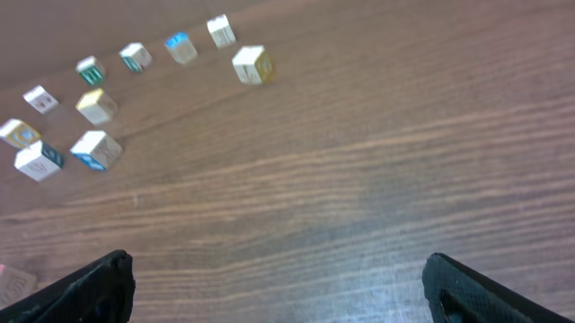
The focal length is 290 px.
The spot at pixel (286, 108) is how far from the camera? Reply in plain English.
The spot at pixel (286, 108) has a depth from the camera of 11.5 in.
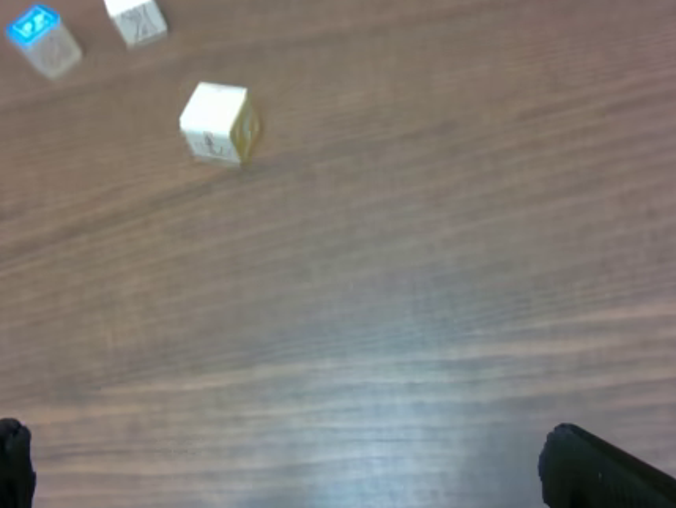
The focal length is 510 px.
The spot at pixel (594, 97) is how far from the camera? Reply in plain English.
The spot at pixel (594, 97) has a depth from the camera of 10.9 in.
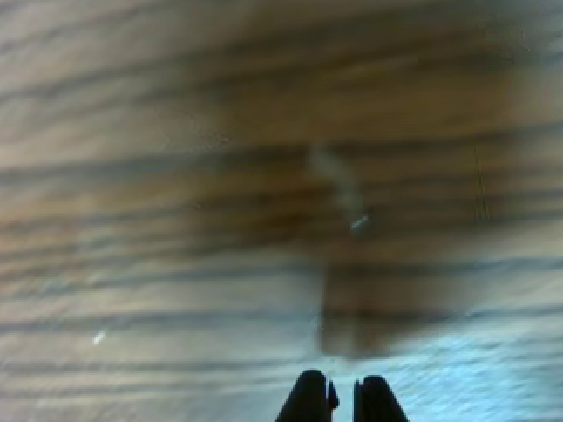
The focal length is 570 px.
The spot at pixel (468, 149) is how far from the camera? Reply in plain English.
The spot at pixel (468, 149) has a depth from the camera of 3.5 in.
